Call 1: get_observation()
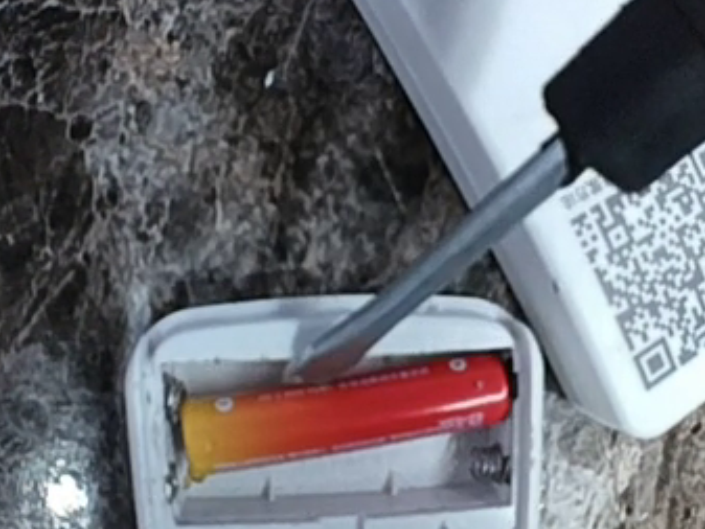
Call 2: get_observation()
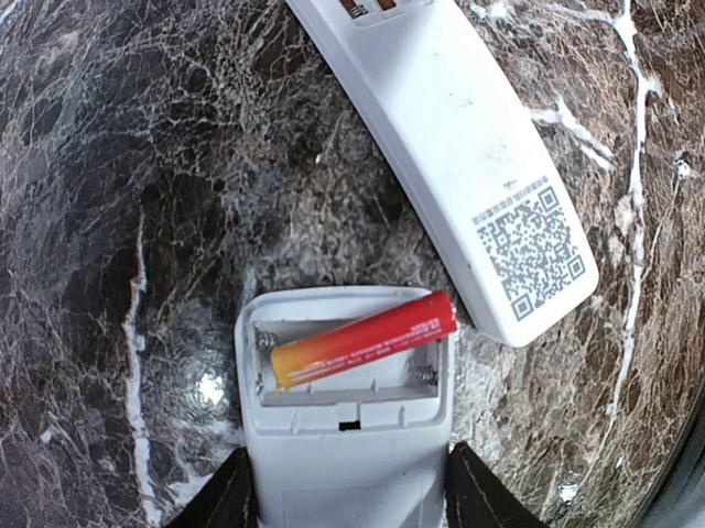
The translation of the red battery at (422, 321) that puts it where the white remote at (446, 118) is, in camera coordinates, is 6mm to the right, 47mm up and 2mm back.
